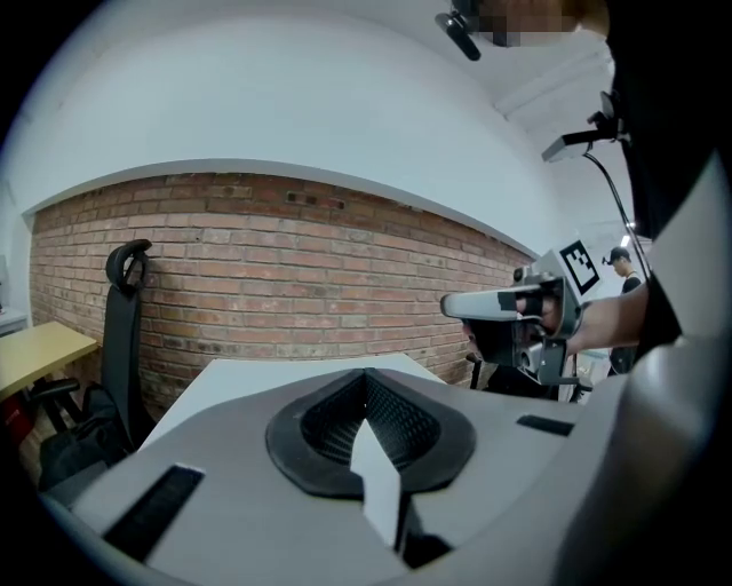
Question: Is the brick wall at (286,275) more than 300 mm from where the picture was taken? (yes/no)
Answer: Yes

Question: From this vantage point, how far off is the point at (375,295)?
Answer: Close to 707 mm.

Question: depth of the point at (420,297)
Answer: Its depth is about 791 mm.

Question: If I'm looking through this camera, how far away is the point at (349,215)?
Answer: The camera is 647 mm from the point at (349,215).

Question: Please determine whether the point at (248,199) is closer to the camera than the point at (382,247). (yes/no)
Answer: Yes

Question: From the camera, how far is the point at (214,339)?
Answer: 489 mm.

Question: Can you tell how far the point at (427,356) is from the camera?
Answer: Maybe 836 mm.

